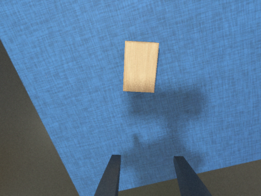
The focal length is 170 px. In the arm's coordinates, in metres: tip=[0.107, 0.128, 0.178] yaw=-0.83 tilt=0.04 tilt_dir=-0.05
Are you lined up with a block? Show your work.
Block: pixel (140, 66)
Going straight down, the gripper lands at: (138, 97)
Error right in the picture ≈ -0.001 m
Error up in the picture ≈ 0.050 m
Picture right, in the arm's axes = (cos(yaw), sin(yaw)) = (cos(-0.83), sin(-0.83)) = (0.675, -0.738)
Picture up, in the arm's axes = (-sin(yaw), cos(yaw)) = (0.738, 0.675)
Move = error right · picture right + error up · picture up = -0.001 · (0.675, -0.738) + 0.050 · (0.738, 0.675) = (0.036, 0.034) m
New position = tip + move = (0.107, 0.128) + (0.036, 0.034) = (0.143, 0.162) m
Length of the move = √(0.036² + 0.034²) = 0.050 m
Lined up (within 0.02 m)? 0.050 ≥ 0.02, so no
